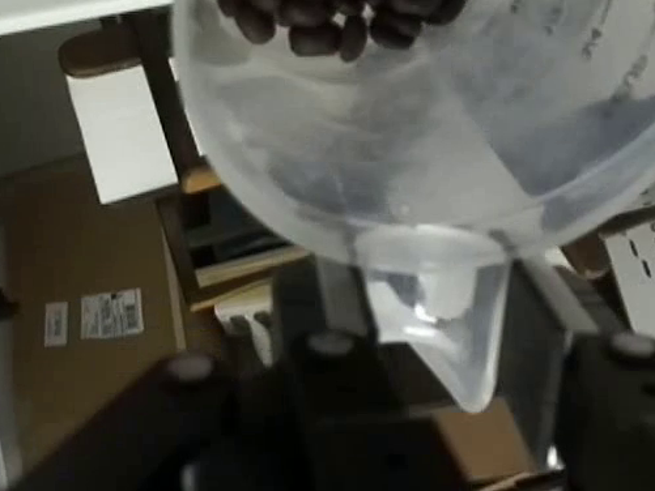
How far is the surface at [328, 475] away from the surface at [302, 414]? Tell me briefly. Roughly 16 millimeters in a straight line.
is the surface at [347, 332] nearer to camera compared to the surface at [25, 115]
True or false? True.
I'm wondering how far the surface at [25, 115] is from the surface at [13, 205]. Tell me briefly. Approximately 258 millimeters.
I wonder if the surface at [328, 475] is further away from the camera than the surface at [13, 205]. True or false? False.
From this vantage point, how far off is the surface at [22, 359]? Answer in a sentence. It's about 2166 millimeters away.
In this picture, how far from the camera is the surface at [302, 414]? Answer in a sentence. The surface at [302, 414] sits about 115 millimeters away.
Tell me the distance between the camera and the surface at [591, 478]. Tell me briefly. Around 126 millimeters.
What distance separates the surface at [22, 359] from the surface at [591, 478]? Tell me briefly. About 2180 millimeters.
